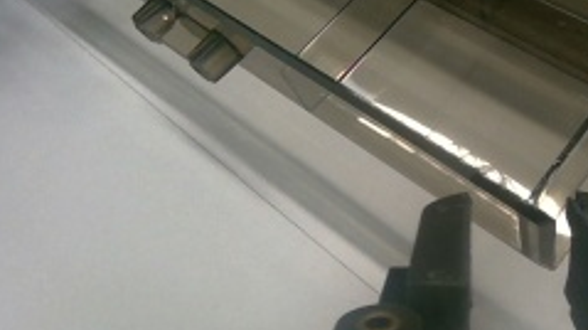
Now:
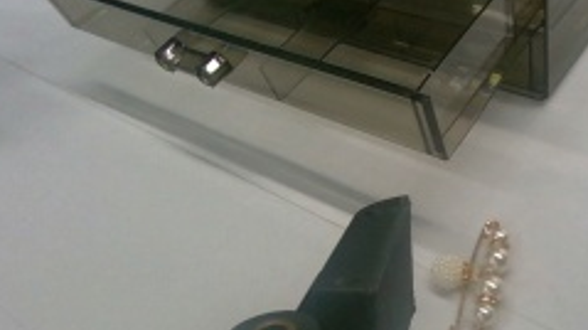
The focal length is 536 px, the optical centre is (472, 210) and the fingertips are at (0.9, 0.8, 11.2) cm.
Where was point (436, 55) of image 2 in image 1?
[530, 33]
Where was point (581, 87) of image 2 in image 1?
out of view
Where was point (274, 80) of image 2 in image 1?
[298, 87]
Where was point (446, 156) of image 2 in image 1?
[553, 266]
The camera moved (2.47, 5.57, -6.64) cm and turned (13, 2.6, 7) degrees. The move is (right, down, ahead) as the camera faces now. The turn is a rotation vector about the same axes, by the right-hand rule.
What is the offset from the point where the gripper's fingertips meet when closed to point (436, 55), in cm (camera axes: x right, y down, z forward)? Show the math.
In image 1: (530, 33)
Lens distortion: small
Corrected for the turn = (530, 33) rotated by (-13, -2.6, -7) degrees = (490, 157)
Disparity in y = 157 - 55 = 102 px
Pixels from centre = 157 - 210 = -53 px
Depth = (focal length * move down - pixels from centre * move ahead) / disparity = (536 * 5.57 - (-53) * (-6.64)) / 102 = (2985.52 - 351.92) / 102 = 2633.6 / 102 = 25.8 cm
Right of the camera = (x - centre x) * depth / focal length = (436 - 472) * 25.8 / 536 = -1.7 cm
Down from the camera = (y - centre y) * depth / focal length = (55 - 210) * 25.8 / 536 = -7.5 cm
From the fingertips = (right, down, depth) - fingertips = (-1.7, -7.5, 25.8) - (0.9, 0.8, 11.2) = (-2.6, -8.3, 14.6) cm
If I closed now, would that point be between the fingertips? no
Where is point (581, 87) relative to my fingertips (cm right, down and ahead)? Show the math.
In image 1: out of view, so can't triangulate
Estimated depth ~ 24.5 cm
Right of the camera = (x - centre x) * depth / focal length = (581 - 472) * 24.5 / 536 = 5.0 cm
Down from the camera = (y - centre y) * depth / focal length = (87 - 210) * 24.5 / 536 = -5.6 cm
From the fingertips = (right, down, depth) - fingertips = (5.0, -5.6, 24.5) - (0.9, 0.8, 11.2) = (4.1, -6.4, 13.3) cm
If I closed now, would that point be between the fingertips? no
